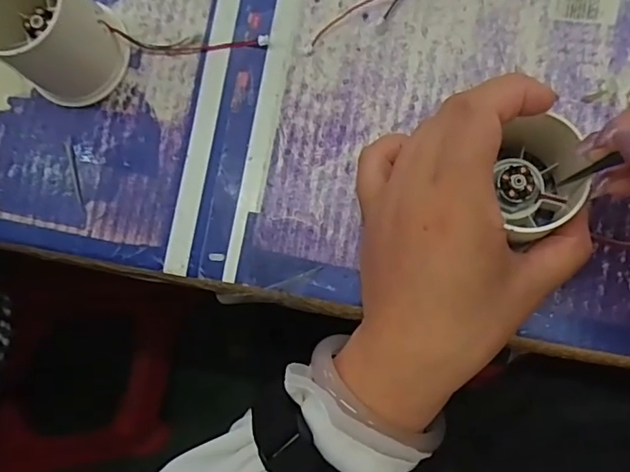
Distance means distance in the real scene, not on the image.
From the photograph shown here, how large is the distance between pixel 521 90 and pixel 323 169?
0.357 ft

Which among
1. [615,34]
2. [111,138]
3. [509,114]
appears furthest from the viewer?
[111,138]

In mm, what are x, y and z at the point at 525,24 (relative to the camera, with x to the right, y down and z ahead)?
(106, -105, 268)

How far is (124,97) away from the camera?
30.4 cm

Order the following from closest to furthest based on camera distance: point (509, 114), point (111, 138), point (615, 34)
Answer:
point (509, 114) < point (615, 34) < point (111, 138)

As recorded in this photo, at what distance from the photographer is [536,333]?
243 mm

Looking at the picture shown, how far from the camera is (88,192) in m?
0.299

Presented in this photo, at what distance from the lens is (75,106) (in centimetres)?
30.6

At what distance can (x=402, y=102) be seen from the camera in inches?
10.77

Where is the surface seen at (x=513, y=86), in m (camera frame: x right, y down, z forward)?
(0.074, -0.055, 0.197)

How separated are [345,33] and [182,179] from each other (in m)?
0.112

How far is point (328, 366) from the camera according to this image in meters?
0.230

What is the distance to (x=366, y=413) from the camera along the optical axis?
21.3 centimetres

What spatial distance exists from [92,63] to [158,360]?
2.513 feet

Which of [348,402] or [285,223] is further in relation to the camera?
[285,223]

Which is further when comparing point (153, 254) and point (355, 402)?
point (153, 254)

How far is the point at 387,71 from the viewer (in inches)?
10.94

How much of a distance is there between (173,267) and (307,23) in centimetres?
14.3

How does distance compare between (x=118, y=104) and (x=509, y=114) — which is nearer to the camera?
(x=509, y=114)

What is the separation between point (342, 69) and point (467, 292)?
14.2 centimetres

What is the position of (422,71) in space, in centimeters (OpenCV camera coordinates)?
(5.5, -8.2, 27.4)

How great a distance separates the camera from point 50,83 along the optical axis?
29.1 cm

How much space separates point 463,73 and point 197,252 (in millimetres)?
162
